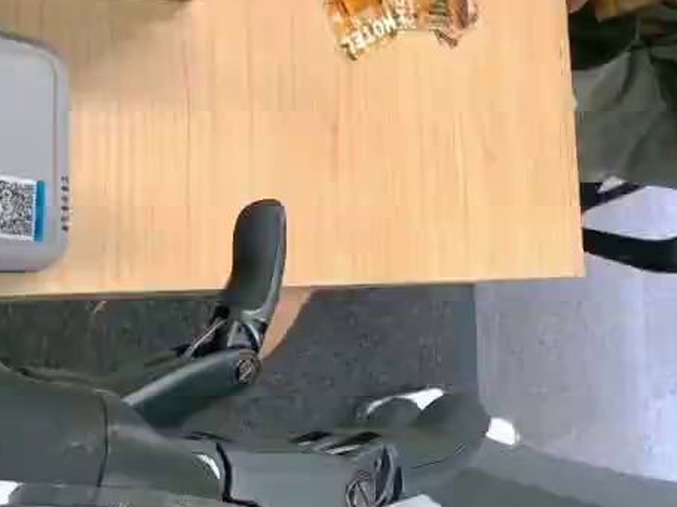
[request] Let me know the depth of the spot at pixel column 86, row 350.
[reply] roughly 38.3 inches
[request] Can you tell how far the spot at pixel column 652, row 148 is from the camera?
[reply] roughly 29.9 inches
[request] If you measured straight from the spot at pixel column 362, row 405 to the spot at pixel column 643, row 165 with a ruler, what would you get?
[reply] roughly 28.0 inches
[request] Estimate how far from the lens the spot at pixel column 296, row 261 is.
[reply] roughly 13.3 inches
